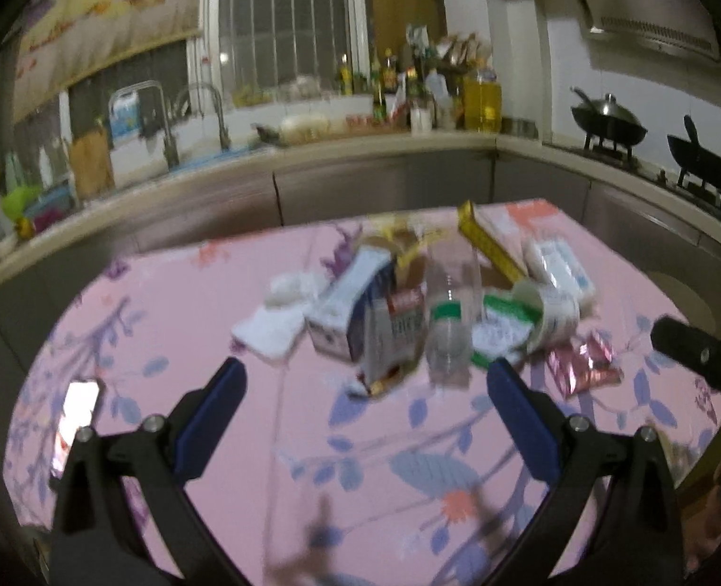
Can you tell how far the pink flowered tablecloth at pixel (195, 325) is from the camera? -> approximately 32.5 centimetres
Give a pixel on a white tissue pack, and its distance along the optical axis in centimetres. -> (559, 264), 28.5 centimetres
